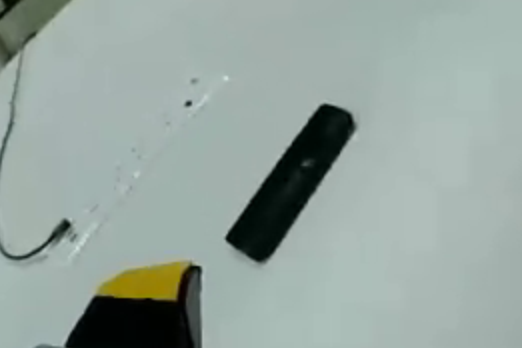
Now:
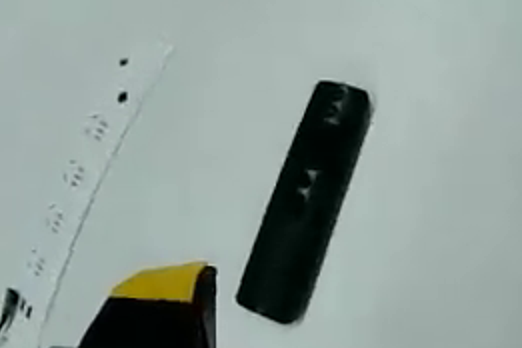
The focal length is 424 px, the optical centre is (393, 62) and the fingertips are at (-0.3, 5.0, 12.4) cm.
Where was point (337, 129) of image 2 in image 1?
[326, 137]
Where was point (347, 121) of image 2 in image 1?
[334, 133]
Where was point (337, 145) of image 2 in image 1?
[324, 148]
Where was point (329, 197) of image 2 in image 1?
[313, 180]
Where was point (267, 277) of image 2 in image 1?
[255, 223]
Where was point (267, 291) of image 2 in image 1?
[252, 234]
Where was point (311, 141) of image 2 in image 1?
[306, 142]
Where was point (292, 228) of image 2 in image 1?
[284, 191]
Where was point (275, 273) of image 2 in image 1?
[262, 221]
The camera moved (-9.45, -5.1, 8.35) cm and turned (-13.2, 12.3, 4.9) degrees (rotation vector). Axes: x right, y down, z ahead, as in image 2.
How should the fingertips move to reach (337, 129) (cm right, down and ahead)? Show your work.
Match in image 1: (326, 137)
Lens distortion: small
Without the rotation = (326, 137) rotated by (13.2, -12.3, -4.9) degrees = (232, 49)
Parallax in x = 232 - 337 = -105 px
Pixels from centre = 232 - 393 = -161 px
Depth = (focal length * move right - pixels from centre * move ahead) / parallax = (424 * (-9.45) - (-161) * 8.35) / (-105) = (-4006.8 - (-1344.35)) / (-105) = -2662.45 / (-105) = 25.4 cm
Right of the camera ~ -3.5 cm
Down from the camera ~ 4.1 cm
Offset = (right, down, depth) - fingertips = (-3.5, 4.1, 25.4) - (-0.3, 5.0, 12.4) = (-3.2, -0.9, 13.0) cm
Between the fingers? no
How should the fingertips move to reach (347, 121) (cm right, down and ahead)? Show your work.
Match in image 1: (334, 133)
Lens distortion: small
Without the rotation = (334, 133) rotated by (13.2, -12.3, -4.9) degrees = (240, 45)
Parallax in x = 240 - 347 = -107 px
Pixels from centre = 240 - 393 = -153 px
Depth = (focal length * move right - pixels from centre * move ahead) / parallax = (424 * (-9.45) - (-153) * 8.35) / (-107) = (-4006.8 - (-1277.55)) / (-107) = -2729.25 / (-107) = 25.5 cm
Right of the camera = (x - centre x) * depth / focal length = (347 - 393) * 25.5 / 424 = -2.8 cm
Down from the camera = (y - centre y) * depth / focal length = (121 - 62) * 25.5 / 424 = 3.5 cm
Offset = (right, down, depth) - fingertips = (-2.8, 3.5, 25.5) - (-0.3, 5.0, 12.4) = (-2.5, -1.5, 13.1) cm
Between the fingers? no
